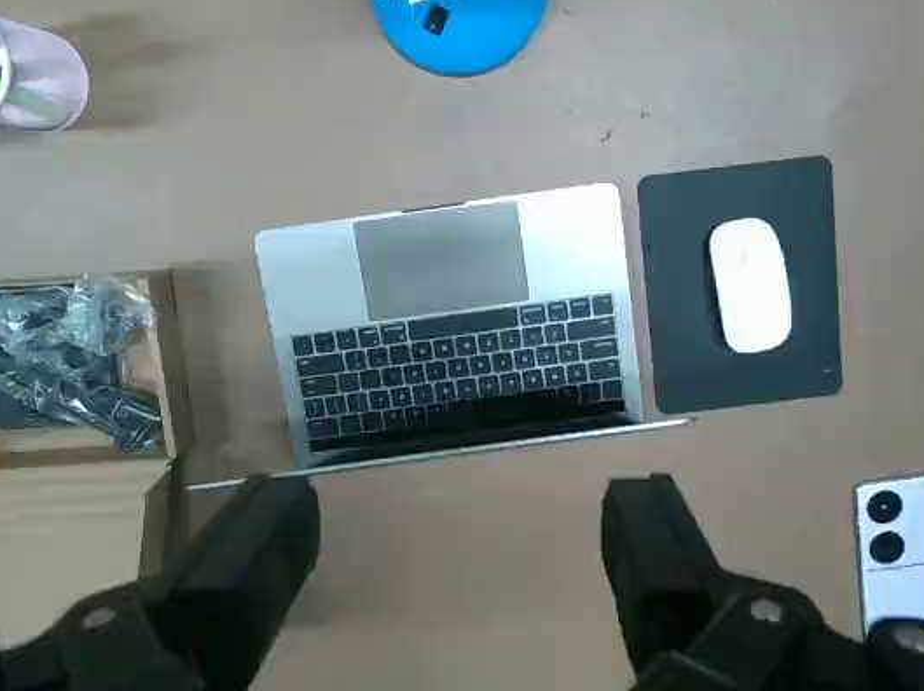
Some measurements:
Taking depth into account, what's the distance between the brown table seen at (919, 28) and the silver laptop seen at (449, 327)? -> Approximately 0.456 m.
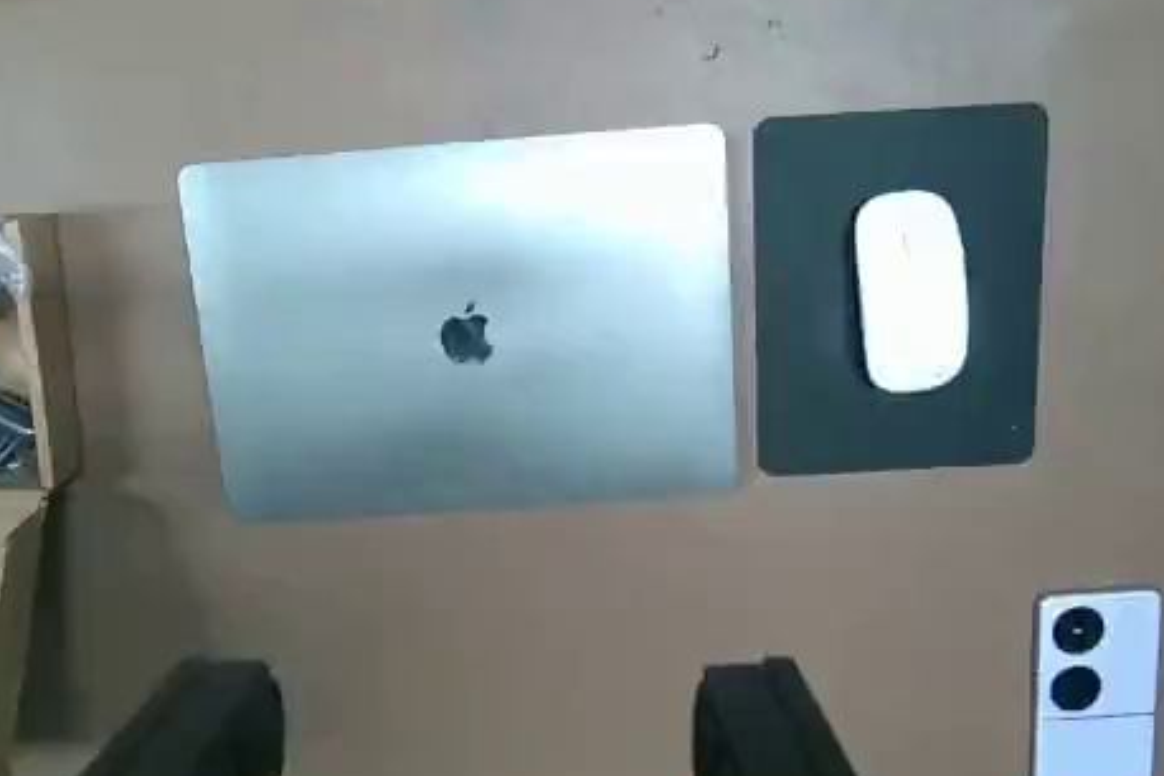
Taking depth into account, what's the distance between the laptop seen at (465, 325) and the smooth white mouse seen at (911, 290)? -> Approximately 0.250 m.
